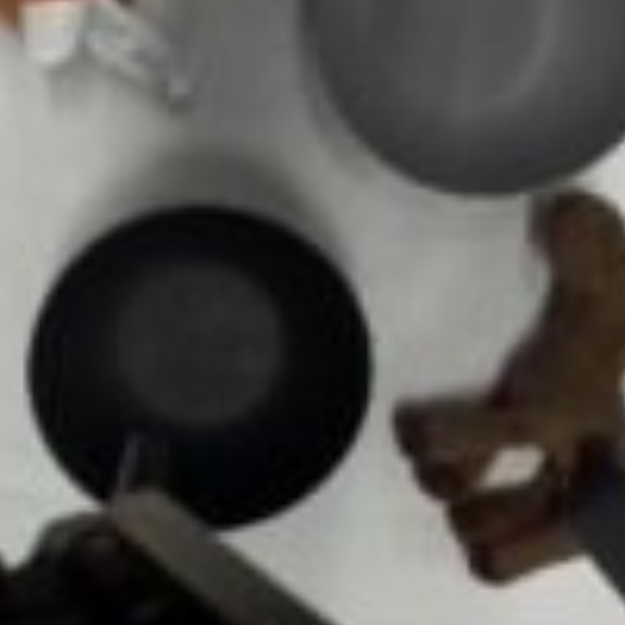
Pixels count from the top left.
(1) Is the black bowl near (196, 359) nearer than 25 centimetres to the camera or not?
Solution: No.
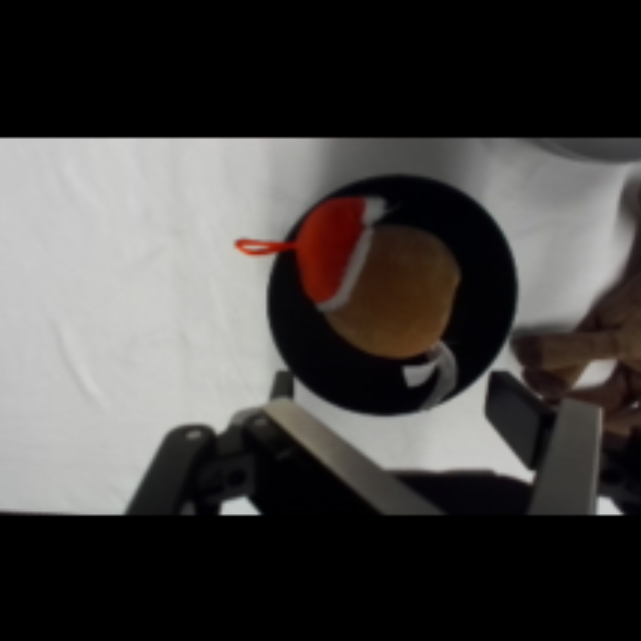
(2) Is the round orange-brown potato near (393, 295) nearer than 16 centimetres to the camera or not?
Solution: No.
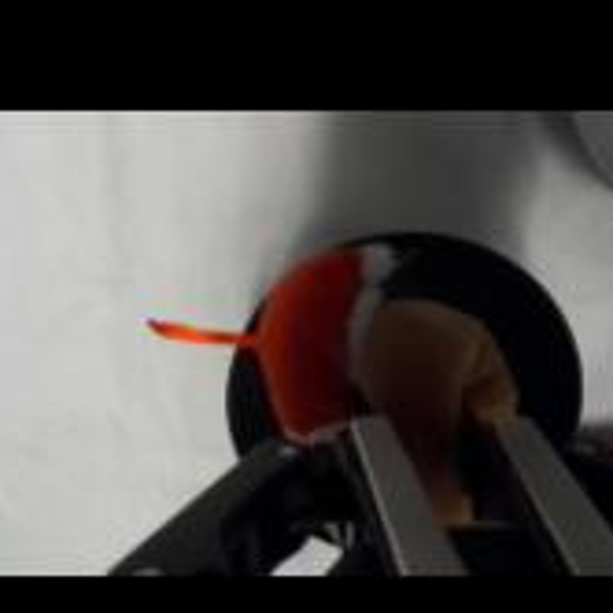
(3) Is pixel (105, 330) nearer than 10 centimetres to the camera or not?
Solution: No.
